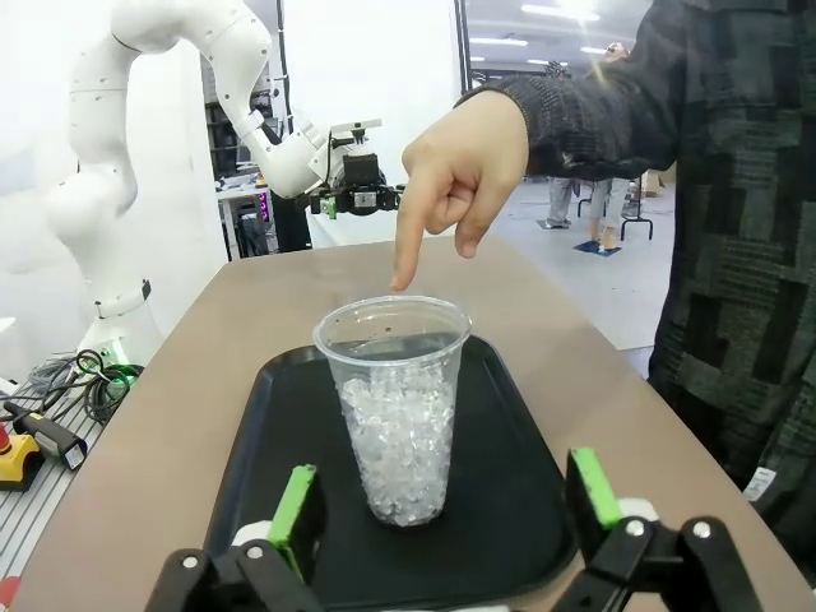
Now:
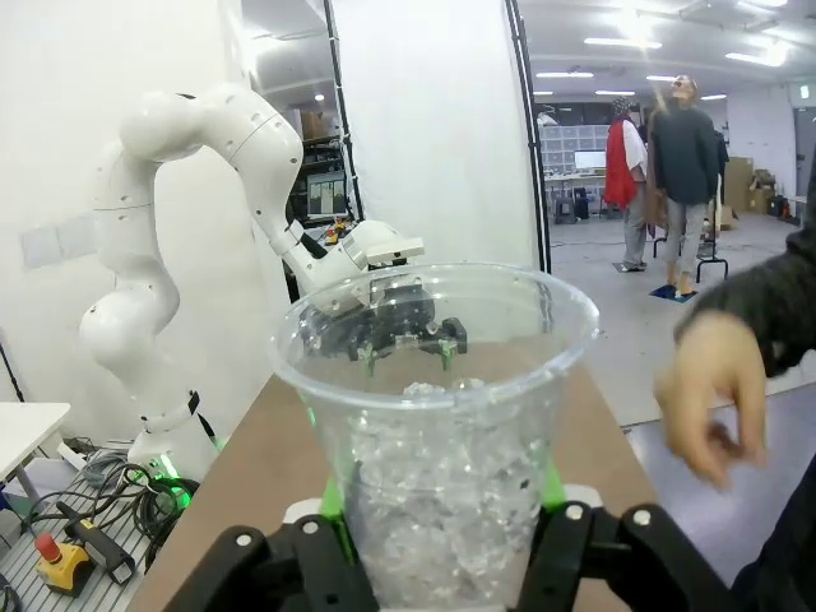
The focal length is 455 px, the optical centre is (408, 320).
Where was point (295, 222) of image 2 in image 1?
[256, 111]
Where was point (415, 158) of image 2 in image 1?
[351, 101]
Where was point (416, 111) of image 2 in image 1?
[355, 56]
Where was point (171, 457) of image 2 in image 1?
[123, 343]
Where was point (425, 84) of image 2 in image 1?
[365, 31]
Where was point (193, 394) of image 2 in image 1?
[145, 282]
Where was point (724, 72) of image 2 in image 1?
hidden
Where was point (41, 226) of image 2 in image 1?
out of view
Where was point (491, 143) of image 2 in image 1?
[426, 90]
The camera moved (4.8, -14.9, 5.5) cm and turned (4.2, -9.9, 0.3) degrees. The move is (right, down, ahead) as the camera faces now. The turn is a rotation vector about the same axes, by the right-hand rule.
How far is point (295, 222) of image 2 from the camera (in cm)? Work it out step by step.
Same point in image 1: (256, 111)
Lens distortion: too large to triangulate
Estimated depth ≈ 70.3 cm
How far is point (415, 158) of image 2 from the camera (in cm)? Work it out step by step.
Same point in image 1: (351, 101)
Lens distortion: too large to triangulate
Estimated depth ≈ 207.5 cm
